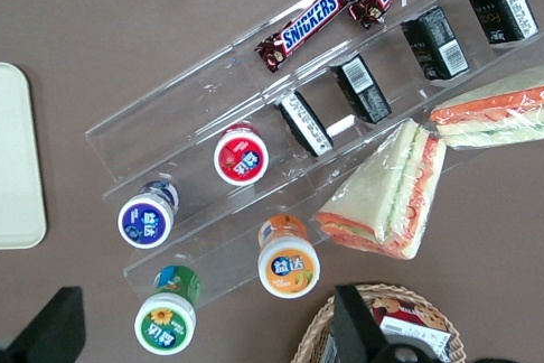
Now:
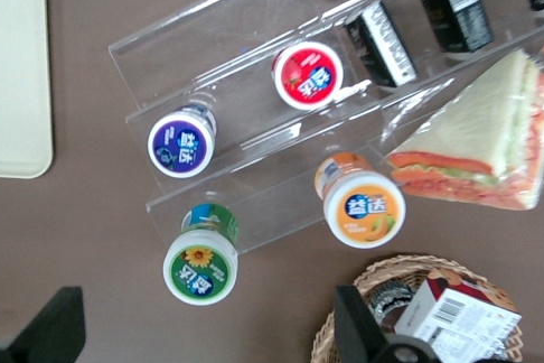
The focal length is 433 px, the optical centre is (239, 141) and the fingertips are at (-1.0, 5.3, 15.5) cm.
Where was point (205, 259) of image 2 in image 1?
[167, 317]
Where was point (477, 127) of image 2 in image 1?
[369, 195]
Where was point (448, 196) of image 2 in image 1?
[360, 247]
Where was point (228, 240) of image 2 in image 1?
[187, 299]
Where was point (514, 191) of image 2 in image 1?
[394, 247]
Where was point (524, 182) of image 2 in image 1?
[403, 238]
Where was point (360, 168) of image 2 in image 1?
[286, 232]
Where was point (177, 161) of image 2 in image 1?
[143, 236]
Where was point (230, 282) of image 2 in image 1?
[189, 334]
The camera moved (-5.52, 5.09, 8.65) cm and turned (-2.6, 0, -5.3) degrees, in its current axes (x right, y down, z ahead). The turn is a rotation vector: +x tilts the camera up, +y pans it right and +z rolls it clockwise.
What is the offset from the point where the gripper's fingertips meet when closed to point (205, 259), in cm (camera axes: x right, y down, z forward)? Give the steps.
In image 1: (167, 317)
Lens distortion: small
Corrected for the turn = (167, 317) rotated by (2.6, 0, 5.3) degrees = (153, 287)
Parallax in x = 153 − 205 = -52 px
Pixels from centre = 153 − 239 = -86 px
Depth = (focal length × move right − pixels from centre × move ahead) / parallax = (433 × (-5.52) − (-86) × 8.65) / (-52) = (-2390.16 − (-743.9)) / (-52) = -1646.26 / (-52) = 31.7 cm
Right of the camera = (x − centre x) × depth / focal length = (205 − 239) × 31.7 / 433 = -2.5 cm
Down from the camera = (y − centre y) × depth / focal length = (259 − 141) × 31.7 / 433 = 8.6 cm
From the fingertips = (right, down, depth) − fingertips = (-2.5, 8.6, 31.7) − (-1.0, 5.3, 15.5) = (-1.5, 3.3, 16.2) cm
Between the fingers? no
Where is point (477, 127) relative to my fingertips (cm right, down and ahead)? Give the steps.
In image 1: (369, 195)
Lens distortion: small
Corrected for the turn = (369, 195) rotated by (2.6, 0, 5.3) degrees = (364, 187)
Parallax in x = 364 − 477 = -113 px
Pixels from centre = 364 − 239 = 125 px
Depth = (focal length × move right − pixels from centre × move ahead) / parallax = (433 × (-5.52) − 125 × 8.65) / (-113) = (-2390.16 − 1081.25) / (-113) = -3471.41 / (-113) = 30.7 cm
Right of the camera ≈ 17.0 cm
Down from the camera ≈ -1.1 cm
From the fingertips = (right, down, depth) − fingertips = (17.0, -1.1, 30.7) − (-1.0, 5.3, 15.5) = (18.0, -6.4, 15.2) cm
Between the fingers? no
